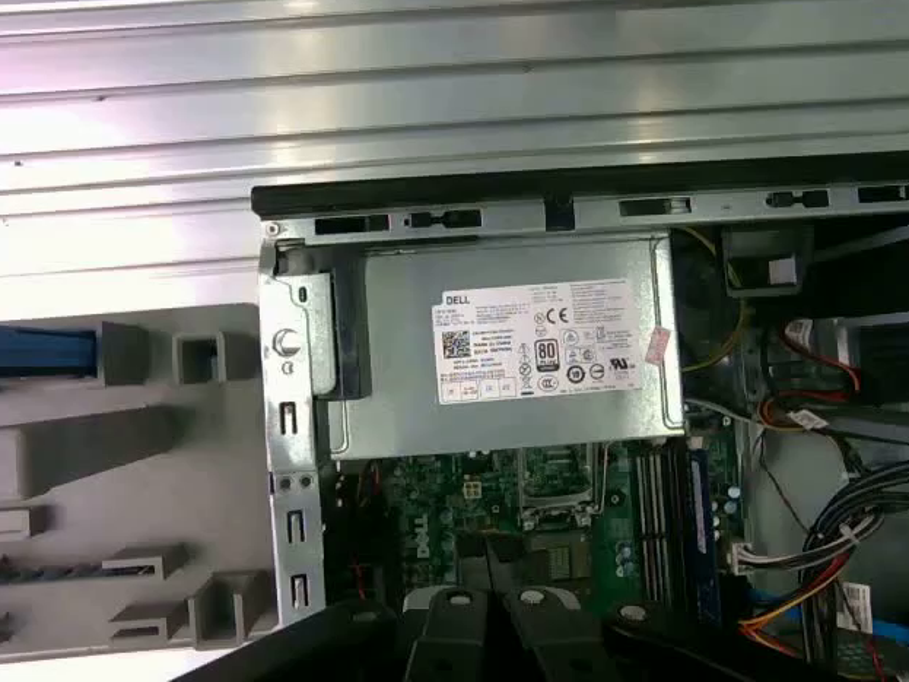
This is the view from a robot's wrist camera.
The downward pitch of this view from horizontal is 86°.
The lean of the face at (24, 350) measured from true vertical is 1°.
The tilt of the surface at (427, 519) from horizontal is 3°.
